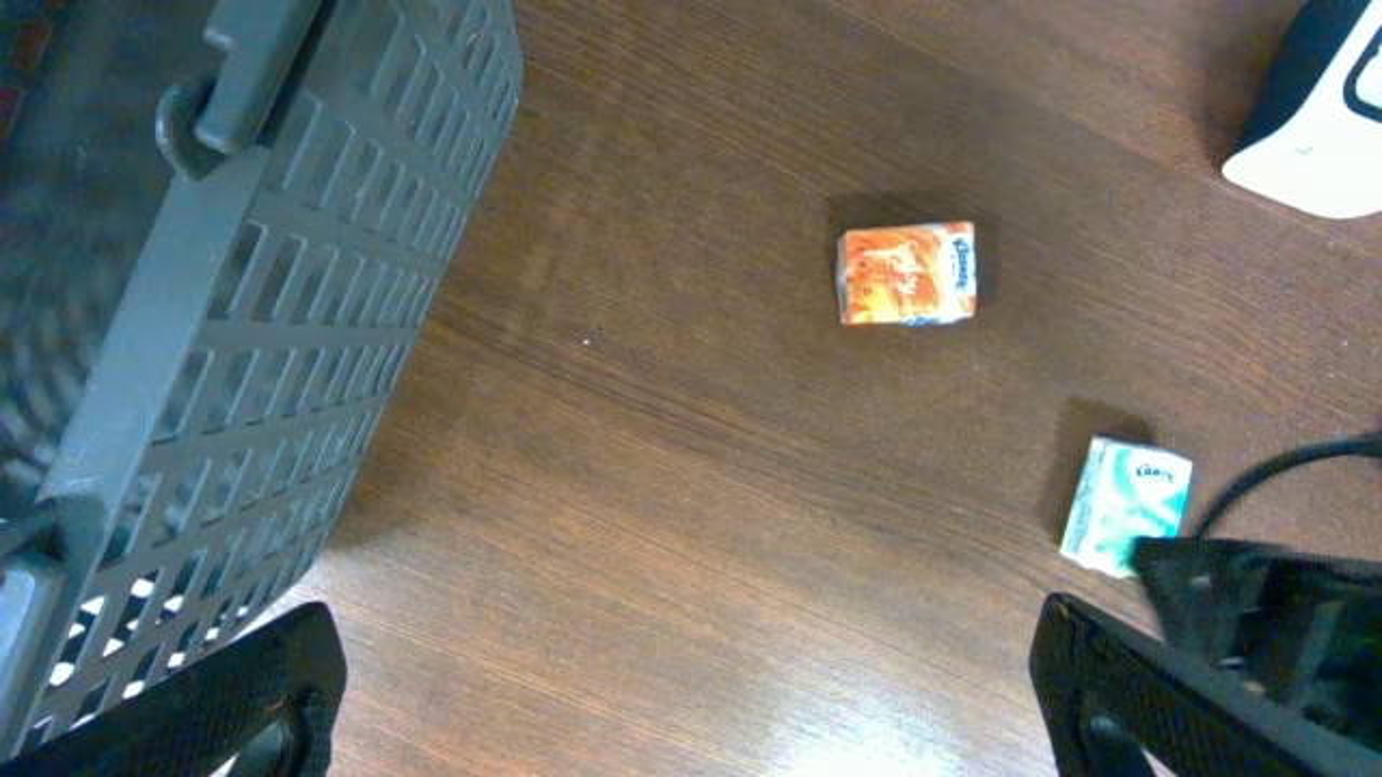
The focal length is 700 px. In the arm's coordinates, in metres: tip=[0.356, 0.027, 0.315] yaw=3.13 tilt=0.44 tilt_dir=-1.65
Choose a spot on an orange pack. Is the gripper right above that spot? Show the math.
Orange pack: pixel (910, 279)
Going straight down, the gripper lands at: (674, 440)
Error right in the picture: about 0.133 m
Error up in the picture: about 0.094 m
Picture right, in the arm's axes = (cos(yaw), sin(yaw)) = (cos(3.13), sin(3.13)) = (-1.000, 0.012)
Picture up, in the arm's axes = (-sin(yaw), cos(yaw)) = (-0.012, -1.000)
Move = error right * picture right + error up * picture up = 0.133 * (-1.000, 0.012) + 0.094 * (-0.012, -1.000) = (-0.134, -0.092) m
Target = tip + move = (0.356, 0.027) + (-0.134, -0.092) = (0.222, -0.065) m
Length of the move = sqrt((-0.134)^2 + (-0.092)^2) = 0.163 m
Lined up (within 0.02 m)? 0.163 >= 0.02, so no
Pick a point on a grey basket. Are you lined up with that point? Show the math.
Grey basket: pixel (227, 396)
Going straight down, the gripper lands at: (674, 440)
Error right in the picture: about -0.136 m
Error up in the picture: about 0.029 m
Picture right, in the arm's axes = (cos(yaw), sin(yaw)) = (cos(3.13), sin(3.13)) = (-1.000, 0.012)
Picture up, in the arm's axes = (-sin(yaw), cos(yaw)) = (-0.012, -1.000)
Move = error right * picture right + error up * picture up = -0.136 * (-1.000, 0.012) + 0.029 * (-0.012, -1.000) = (0.136, -0.031) m
Target = tip + move = (0.356, 0.027) + (0.136, -0.031) = (0.492, -0.004) m
Length of the move = sqrt(0.136^2 + (-0.031)^2) = 0.139 m
Lined up (within 0.02 m)? 0.139 >= 0.02, so no
